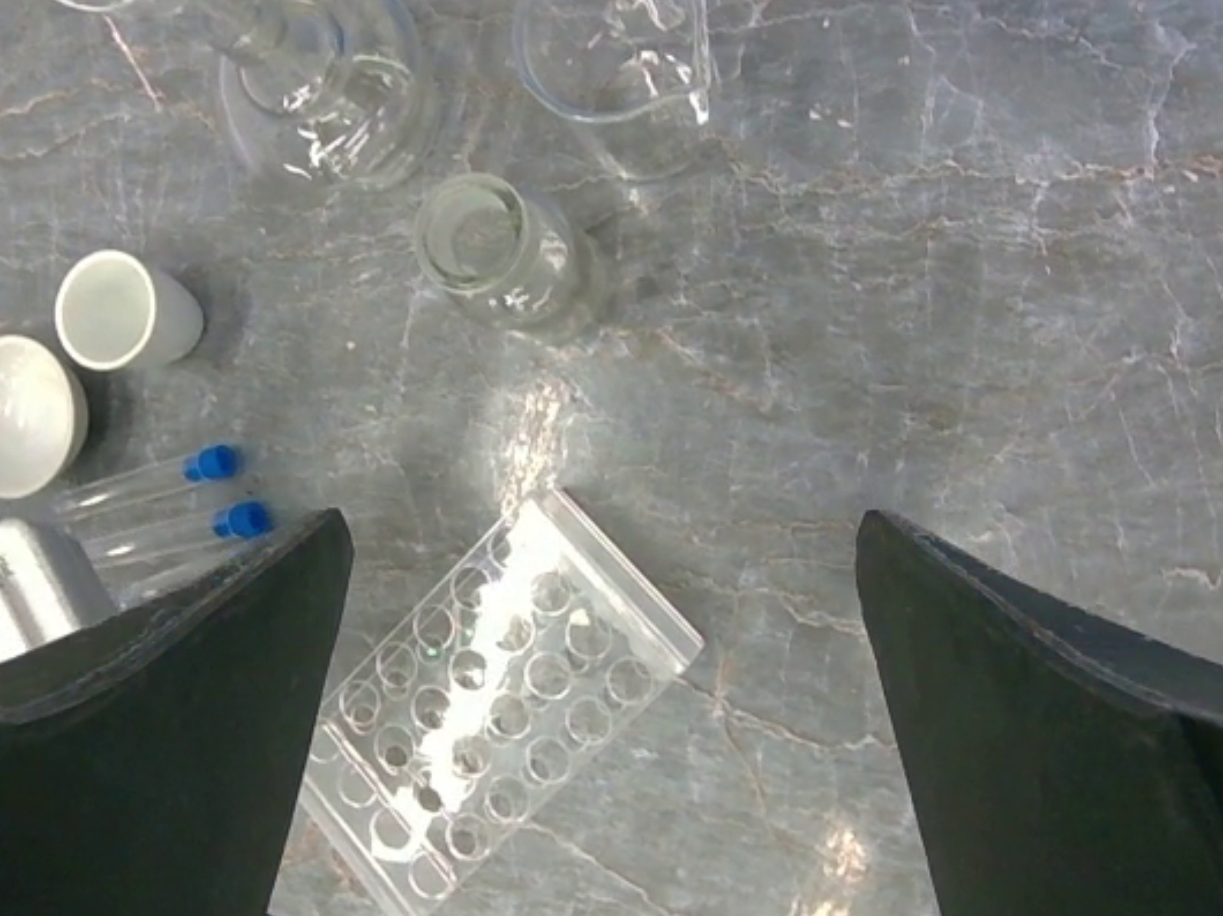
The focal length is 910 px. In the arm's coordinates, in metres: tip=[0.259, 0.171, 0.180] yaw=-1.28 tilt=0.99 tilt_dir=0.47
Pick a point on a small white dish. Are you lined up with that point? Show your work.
Small white dish: at (19, 404)
Where the gripper would land if lowered vertically: (727, 513)
Offset right in the image ≈ -0.287 m
Offset up in the image ≈ 0.044 m
Image right, in the arm's axes = (cos(yaw), sin(yaw)) = (cos(-1.28), sin(-1.28)) = (0.287, -0.958)
Image up, in the arm's axes = (-sin(yaw), cos(yaw)) = (0.958, 0.287)
Move = offset right · image right + offset up · image up = -0.287 · (0.287, -0.958) + 0.044 · (0.958, 0.287) = (-0.040, 0.288) m
New position = tip + move = (0.259, 0.171) + (-0.040, 0.288) = (0.219, 0.459) m
Length of the move = √((-0.040)² + 0.288²) = 0.291 m
Lined up (within 0.02 m)? 0.291 ≥ 0.02, so no
